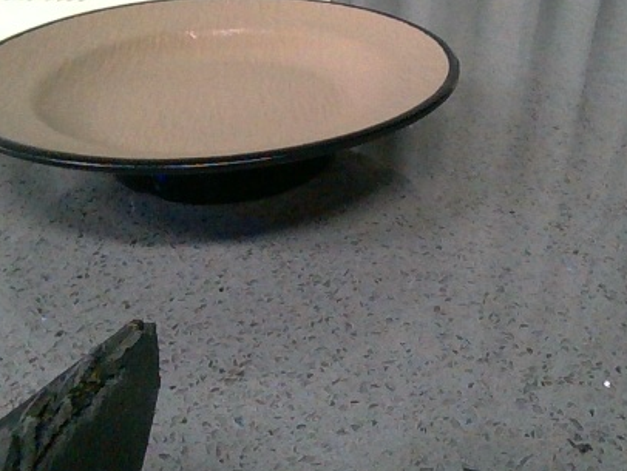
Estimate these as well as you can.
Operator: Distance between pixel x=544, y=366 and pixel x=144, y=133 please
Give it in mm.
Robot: 200 mm
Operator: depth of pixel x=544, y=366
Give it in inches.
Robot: 7.2 in
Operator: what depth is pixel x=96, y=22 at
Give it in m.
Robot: 0.336 m
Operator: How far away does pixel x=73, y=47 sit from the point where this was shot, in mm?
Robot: 321 mm
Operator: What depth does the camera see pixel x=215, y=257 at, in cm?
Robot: 23.4 cm
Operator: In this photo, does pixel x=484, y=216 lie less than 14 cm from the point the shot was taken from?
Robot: Nope
